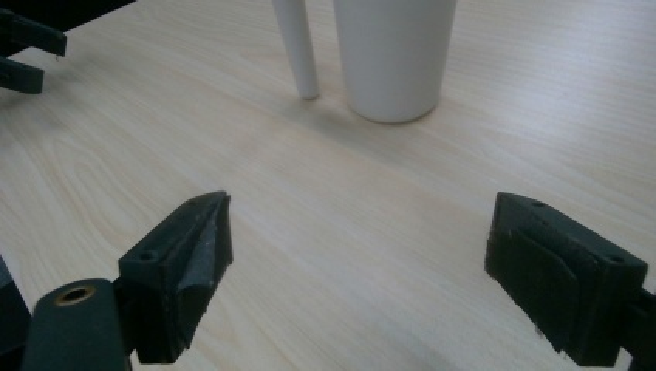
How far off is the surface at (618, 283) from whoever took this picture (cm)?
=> 6.3
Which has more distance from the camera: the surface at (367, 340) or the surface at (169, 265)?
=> surface at (367, 340)
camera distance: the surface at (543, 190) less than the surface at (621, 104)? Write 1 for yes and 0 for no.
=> 1
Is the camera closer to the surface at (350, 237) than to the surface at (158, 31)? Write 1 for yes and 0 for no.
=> 1
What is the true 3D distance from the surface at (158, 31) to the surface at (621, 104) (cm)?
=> 45.8
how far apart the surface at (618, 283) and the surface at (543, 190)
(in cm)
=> 14.1
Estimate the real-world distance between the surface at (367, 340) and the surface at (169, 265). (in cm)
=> 11.1
